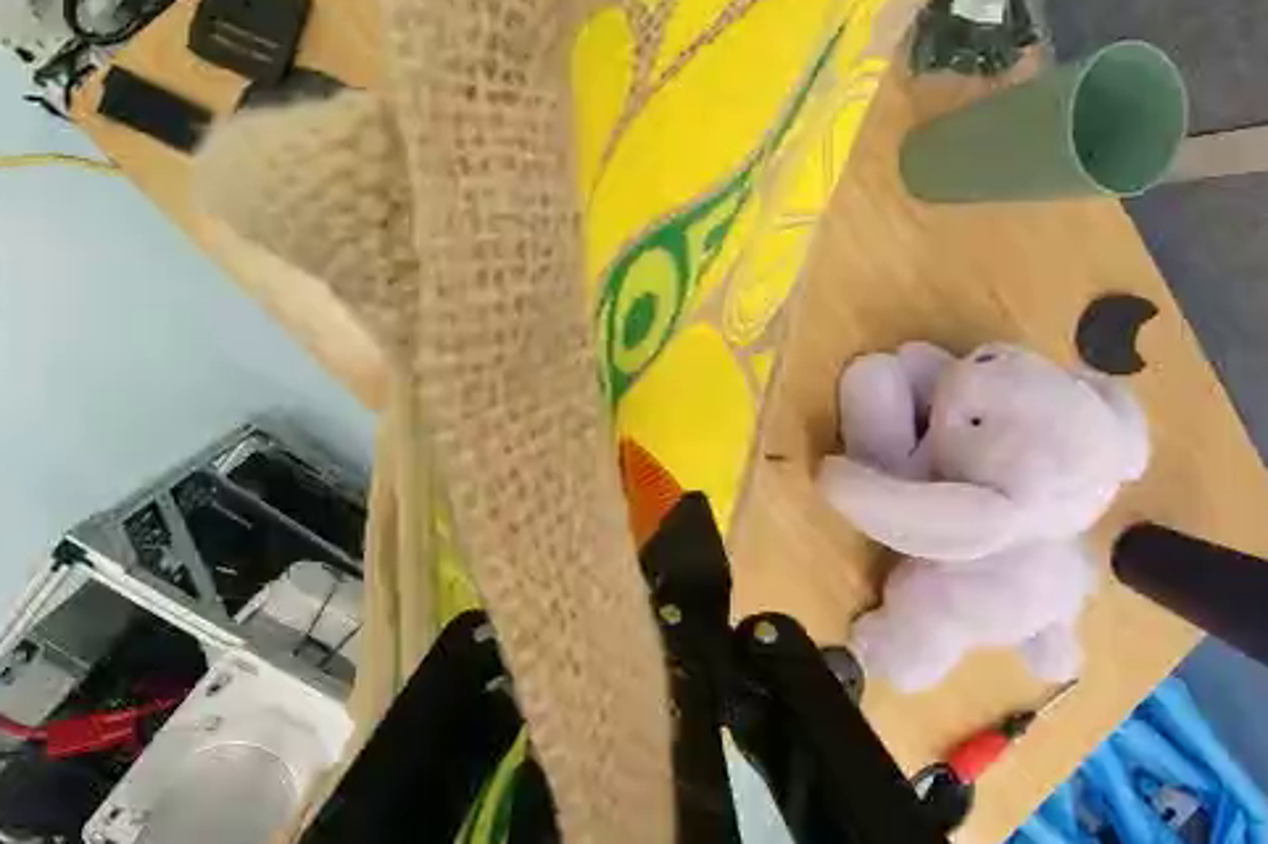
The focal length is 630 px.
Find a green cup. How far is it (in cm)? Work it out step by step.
Position in the image: (1097, 127)
Endpoints: (1025, 85), (1070, 195)
Size in pixels = sqrt((1070 - 1025)^2 + (195 - 85)^2) = 119 px
True size ≈ 7.6 cm
Distance from the camera = focal length * true size / size in pixels = 630 * 7.6 / 119 = 40.2 cm
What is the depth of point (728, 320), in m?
0.226
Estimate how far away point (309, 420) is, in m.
1.125
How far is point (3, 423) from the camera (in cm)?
103.0
